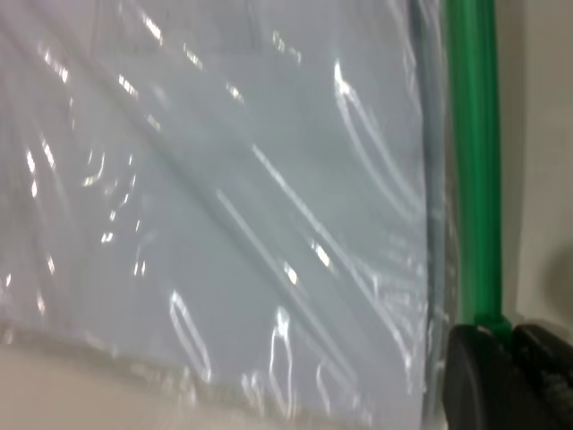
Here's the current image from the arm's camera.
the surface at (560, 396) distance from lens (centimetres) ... 10.9
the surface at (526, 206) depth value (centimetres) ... 14.7
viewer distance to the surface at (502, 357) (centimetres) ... 10.9
